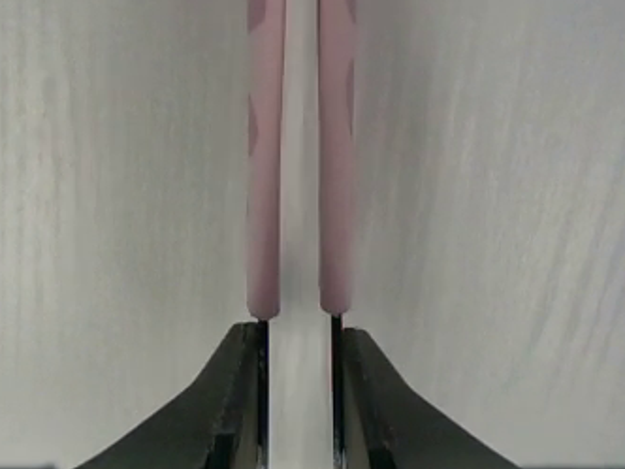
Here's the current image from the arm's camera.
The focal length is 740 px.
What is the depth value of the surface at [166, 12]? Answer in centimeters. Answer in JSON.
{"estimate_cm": 14.6}
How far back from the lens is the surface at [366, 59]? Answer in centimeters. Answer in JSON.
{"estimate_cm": 15.0}
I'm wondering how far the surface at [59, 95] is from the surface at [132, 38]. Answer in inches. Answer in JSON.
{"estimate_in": 0.8}
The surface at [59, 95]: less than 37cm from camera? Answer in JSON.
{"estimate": true}
